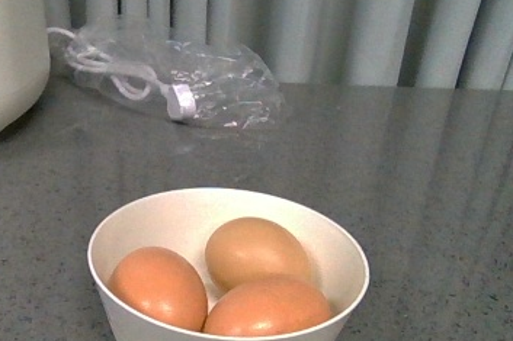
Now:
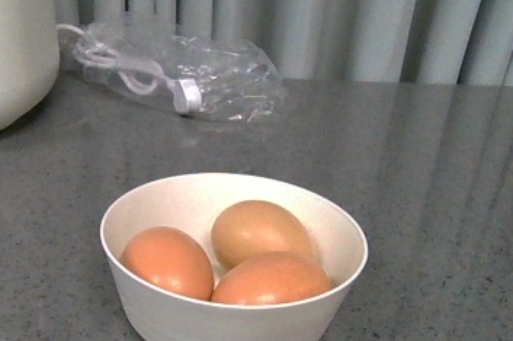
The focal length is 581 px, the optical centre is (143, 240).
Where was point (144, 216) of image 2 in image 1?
[134, 236]
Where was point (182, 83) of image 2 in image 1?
[176, 89]
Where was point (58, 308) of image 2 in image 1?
[45, 331]
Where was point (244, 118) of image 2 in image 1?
[240, 125]
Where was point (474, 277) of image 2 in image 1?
[478, 296]
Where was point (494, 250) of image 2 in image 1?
[498, 265]
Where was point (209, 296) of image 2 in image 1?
[202, 324]
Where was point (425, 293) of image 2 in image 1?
[427, 313]
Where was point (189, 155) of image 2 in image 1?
[183, 164]
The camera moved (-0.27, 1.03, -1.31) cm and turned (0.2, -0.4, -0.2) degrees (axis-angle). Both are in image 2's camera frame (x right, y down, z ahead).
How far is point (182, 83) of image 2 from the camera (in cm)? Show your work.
Match in image 1: (176, 89)
Lens distortion: small
Without the rotation = (176, 89) rotated by (-0.2, 0.4, 0.2) degrees = (181, 91)
Disparity in y = 91 - 83 = 8 px, too small to triangulate
Estimated depth ≈ 54.1 cm
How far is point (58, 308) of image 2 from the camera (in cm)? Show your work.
Match in image 1: (45, 331)
Lens distortion: small
Without the rotation = (45, 331) rotated by (-0.2, 0.4, 0.2) degrees = (49, 333)
Disparity in y = 333 - 308 = 25 px
Pixels from centre = 333 - 240 = 93 px
Depth = (focal length · move down - pixels from centre · move ahead) / disparity = (581 · 1.03 - 93 · (-1.31)) / 25 = (598.43 - (-121.83)) / 25 = 720.26 / 25 = 28.8 cm
